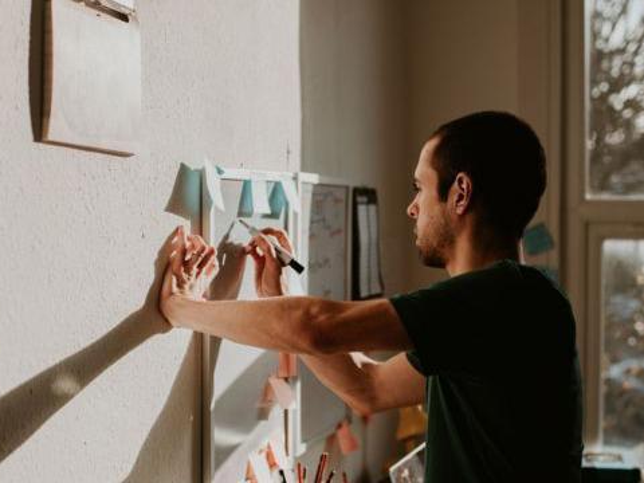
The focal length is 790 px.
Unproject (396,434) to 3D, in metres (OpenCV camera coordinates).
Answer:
(0.24, 0.63, 2.60)

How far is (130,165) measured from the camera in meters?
1.16

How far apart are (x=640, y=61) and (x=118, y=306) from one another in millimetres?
2110

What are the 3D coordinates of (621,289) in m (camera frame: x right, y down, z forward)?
(1.00, 0.16, 2.66)

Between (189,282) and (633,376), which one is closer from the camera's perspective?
(189,282)

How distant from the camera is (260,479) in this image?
1.51m

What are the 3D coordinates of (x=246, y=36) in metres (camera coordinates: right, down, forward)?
(-0.15, -0.40, 1.55)

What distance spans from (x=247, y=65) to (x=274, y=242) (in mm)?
361

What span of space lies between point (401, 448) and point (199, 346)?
1.41 m

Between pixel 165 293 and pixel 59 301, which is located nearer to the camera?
pixel 59 301

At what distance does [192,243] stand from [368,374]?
50cm

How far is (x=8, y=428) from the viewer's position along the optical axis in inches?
36.5

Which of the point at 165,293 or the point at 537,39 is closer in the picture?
the point at 165,293

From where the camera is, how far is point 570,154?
267 centimetres

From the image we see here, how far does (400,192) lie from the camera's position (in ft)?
8.80

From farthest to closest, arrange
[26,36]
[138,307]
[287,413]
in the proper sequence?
[287,413]
[138,307]
[26,36]

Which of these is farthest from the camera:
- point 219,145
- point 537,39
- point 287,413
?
point 537,39

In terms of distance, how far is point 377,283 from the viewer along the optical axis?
2.35 meters

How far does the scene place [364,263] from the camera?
2217 millimetres

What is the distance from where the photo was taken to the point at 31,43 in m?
0.95

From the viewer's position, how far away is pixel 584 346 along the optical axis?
266 centimetres

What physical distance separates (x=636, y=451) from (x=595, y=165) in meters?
0.96

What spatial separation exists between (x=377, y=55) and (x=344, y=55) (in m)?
0.34
